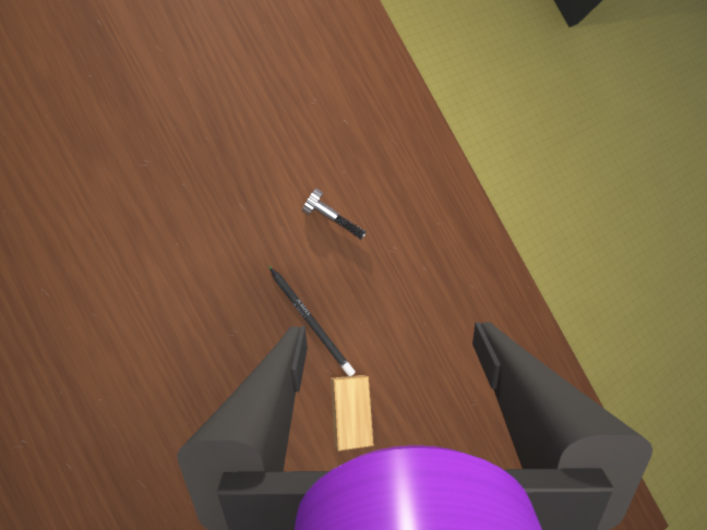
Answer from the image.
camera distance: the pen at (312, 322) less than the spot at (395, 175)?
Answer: yes
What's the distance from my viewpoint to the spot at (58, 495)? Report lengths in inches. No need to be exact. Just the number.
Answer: 13
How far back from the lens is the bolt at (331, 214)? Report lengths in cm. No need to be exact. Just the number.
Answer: 40
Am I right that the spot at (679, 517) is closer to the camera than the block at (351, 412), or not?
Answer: no
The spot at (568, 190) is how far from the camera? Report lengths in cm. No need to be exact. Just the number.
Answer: 156
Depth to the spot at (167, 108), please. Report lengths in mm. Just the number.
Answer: 399
